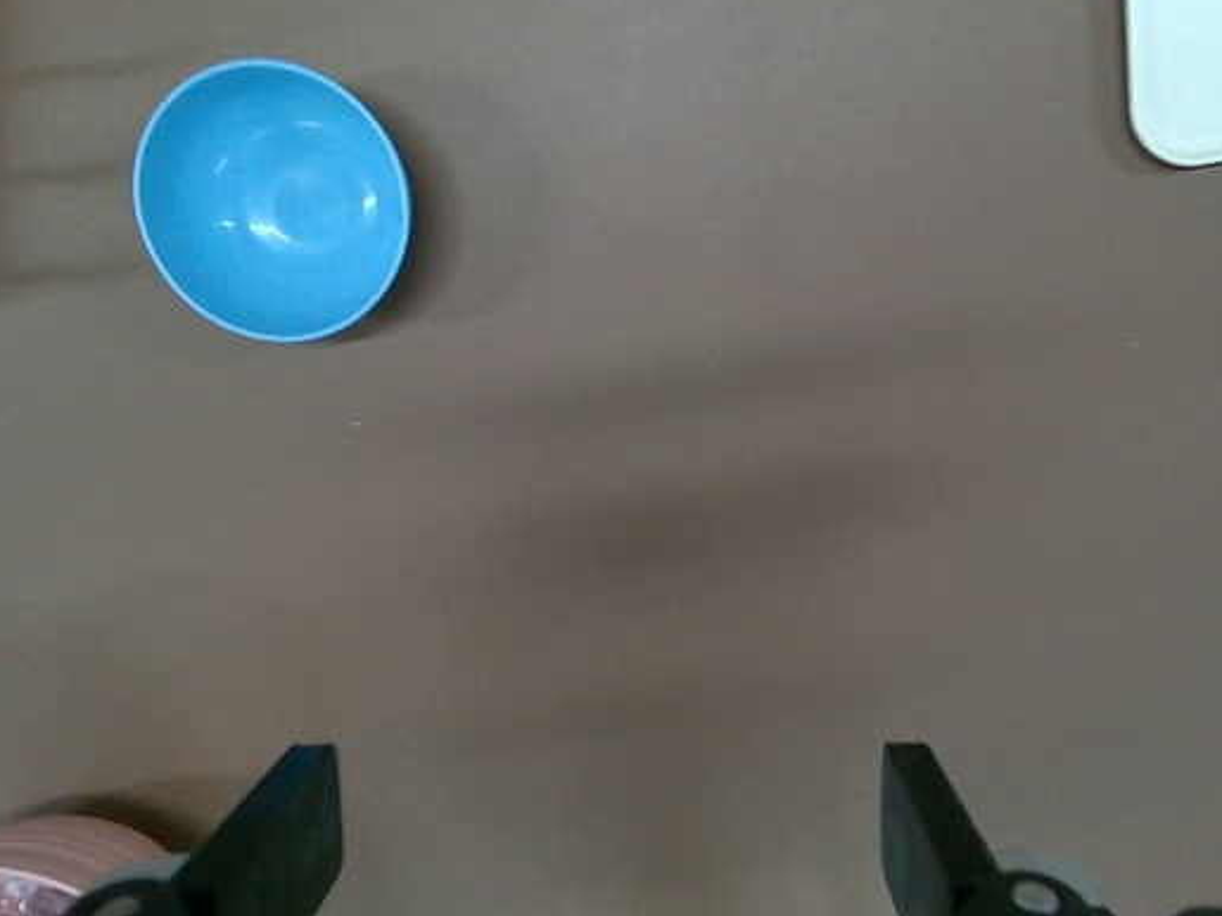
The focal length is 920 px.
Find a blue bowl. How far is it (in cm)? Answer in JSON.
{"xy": [276, 200], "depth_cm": 48.5}
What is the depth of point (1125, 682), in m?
0.561
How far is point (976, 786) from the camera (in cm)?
58.1
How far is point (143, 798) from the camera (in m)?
0.591
